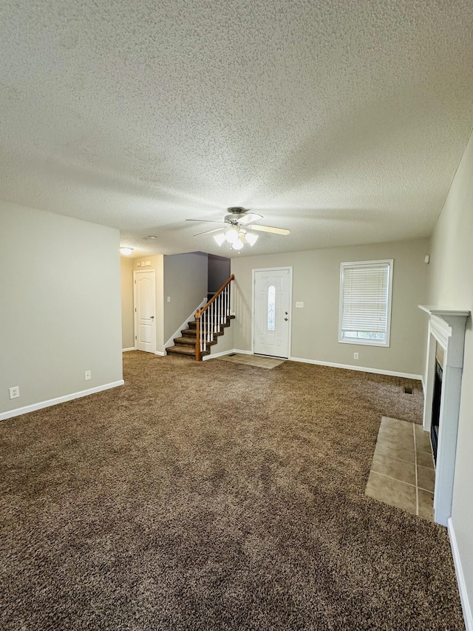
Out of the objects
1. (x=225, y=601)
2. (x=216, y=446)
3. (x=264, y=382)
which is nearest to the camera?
(x=225, y=601)

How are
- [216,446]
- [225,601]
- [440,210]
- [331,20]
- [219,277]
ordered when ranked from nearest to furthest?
[331,20]
[225,601]
[216,446]
[440,210]
[219,277]

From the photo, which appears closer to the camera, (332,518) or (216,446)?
(332,518)

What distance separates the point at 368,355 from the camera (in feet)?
17.0

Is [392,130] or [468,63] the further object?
[392,130]

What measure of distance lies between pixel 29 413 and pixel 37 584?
2486mm

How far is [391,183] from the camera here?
2445 mm

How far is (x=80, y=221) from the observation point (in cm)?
376

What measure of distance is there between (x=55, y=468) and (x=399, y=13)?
343 centimetres

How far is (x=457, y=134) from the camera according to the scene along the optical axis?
1.71 meters

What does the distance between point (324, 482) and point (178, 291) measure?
5691 millimetres

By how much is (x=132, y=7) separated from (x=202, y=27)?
0.83 ft

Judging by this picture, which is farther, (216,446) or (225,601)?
(216,446)

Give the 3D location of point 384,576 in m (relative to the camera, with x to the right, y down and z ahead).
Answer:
(0.76, 1.35, 1.41)

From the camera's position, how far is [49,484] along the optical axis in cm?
209

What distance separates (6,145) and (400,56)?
7.90 ft

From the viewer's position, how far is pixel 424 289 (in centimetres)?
458

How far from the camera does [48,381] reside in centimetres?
353

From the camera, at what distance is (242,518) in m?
1.78

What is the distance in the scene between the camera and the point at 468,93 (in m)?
1.37

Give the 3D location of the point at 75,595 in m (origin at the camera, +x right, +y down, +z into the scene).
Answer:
(-0.76, 1.33, 1.30)

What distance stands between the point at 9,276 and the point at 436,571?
4410 mm

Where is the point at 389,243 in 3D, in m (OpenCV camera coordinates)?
(2.73, -1.28, 4.88)
